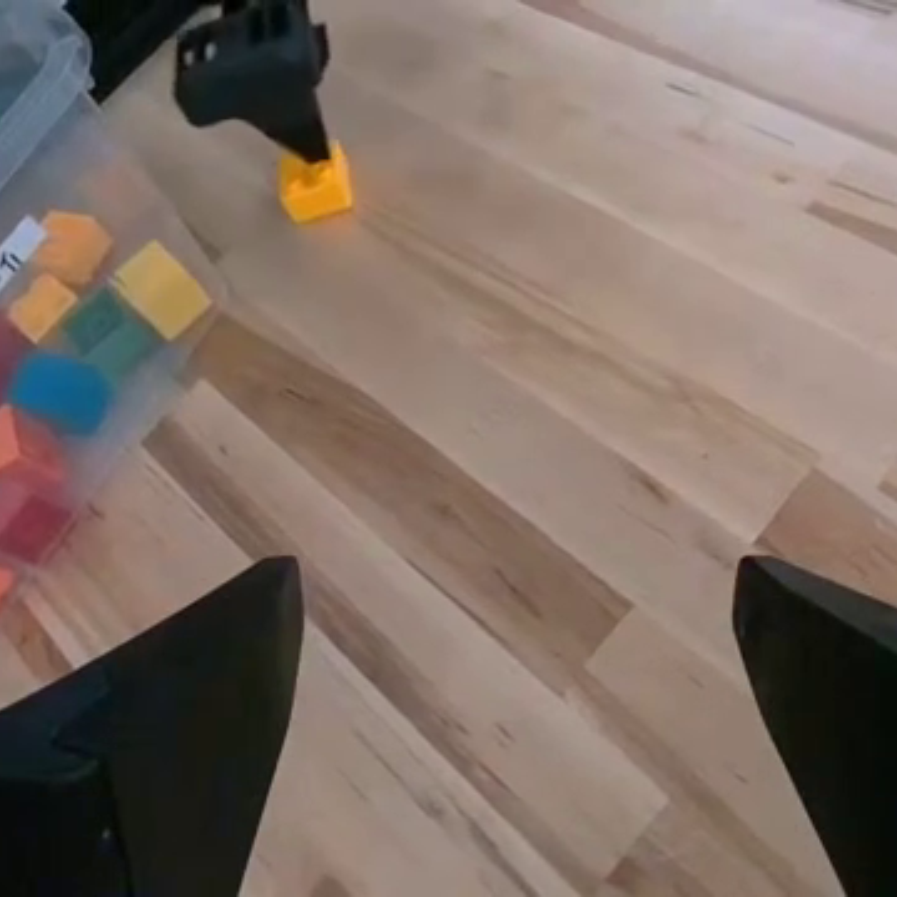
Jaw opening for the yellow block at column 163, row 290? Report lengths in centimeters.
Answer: 2.9
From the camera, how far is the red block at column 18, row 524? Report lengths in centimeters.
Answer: 35.7
